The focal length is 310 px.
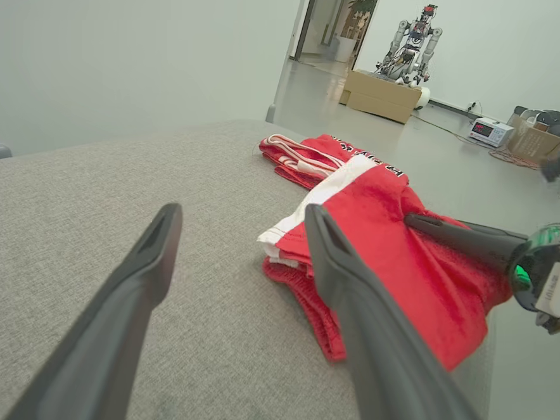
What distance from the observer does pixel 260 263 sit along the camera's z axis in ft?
0.843

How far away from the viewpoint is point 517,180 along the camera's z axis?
2.069m

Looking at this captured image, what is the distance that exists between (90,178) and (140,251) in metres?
0.262

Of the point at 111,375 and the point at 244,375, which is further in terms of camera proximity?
the point at 244,375

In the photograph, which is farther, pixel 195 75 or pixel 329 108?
pixel 329 108

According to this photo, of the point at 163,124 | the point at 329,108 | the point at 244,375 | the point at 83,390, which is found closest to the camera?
the point at 83,390

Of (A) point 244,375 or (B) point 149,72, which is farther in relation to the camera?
(B) point 149,72

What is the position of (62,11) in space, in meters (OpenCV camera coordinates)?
(-0.395, -0.367, 0.489)

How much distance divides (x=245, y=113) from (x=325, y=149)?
2.391 ft

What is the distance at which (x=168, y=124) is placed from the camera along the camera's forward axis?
0.829 m

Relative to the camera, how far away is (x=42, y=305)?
0.166 metres

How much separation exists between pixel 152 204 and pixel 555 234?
0.977 ft

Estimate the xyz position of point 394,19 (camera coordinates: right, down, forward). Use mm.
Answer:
(1245, -2071, 3420)

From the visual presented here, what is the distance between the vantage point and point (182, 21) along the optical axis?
0.717 metres

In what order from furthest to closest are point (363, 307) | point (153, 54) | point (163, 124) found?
point (163, 124) > point (153, 54) > point (363, 307)

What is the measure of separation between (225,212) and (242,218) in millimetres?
19

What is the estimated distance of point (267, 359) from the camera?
0.194m

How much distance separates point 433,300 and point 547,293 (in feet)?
0.204

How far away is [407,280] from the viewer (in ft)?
0.793

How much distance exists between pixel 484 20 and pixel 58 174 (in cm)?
395.4

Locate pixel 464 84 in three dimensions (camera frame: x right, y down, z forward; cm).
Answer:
(187.3, -128.2, 332.2)

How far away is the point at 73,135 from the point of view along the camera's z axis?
0.617m

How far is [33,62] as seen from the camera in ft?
1.597
